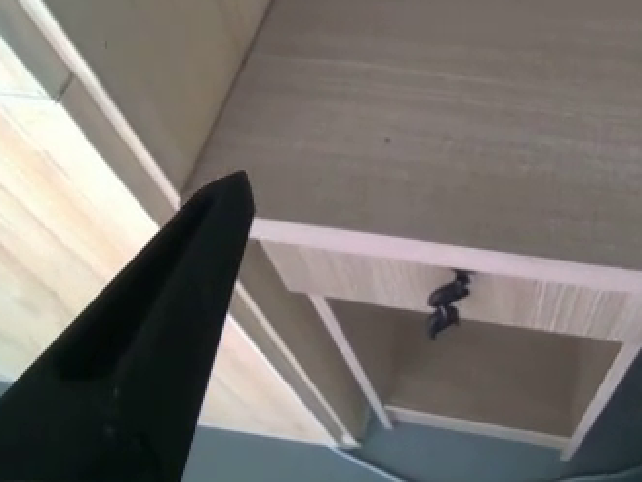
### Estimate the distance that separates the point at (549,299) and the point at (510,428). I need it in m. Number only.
0.503

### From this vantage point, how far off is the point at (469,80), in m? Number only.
0.412

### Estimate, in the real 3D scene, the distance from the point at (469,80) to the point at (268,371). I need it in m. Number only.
0.359

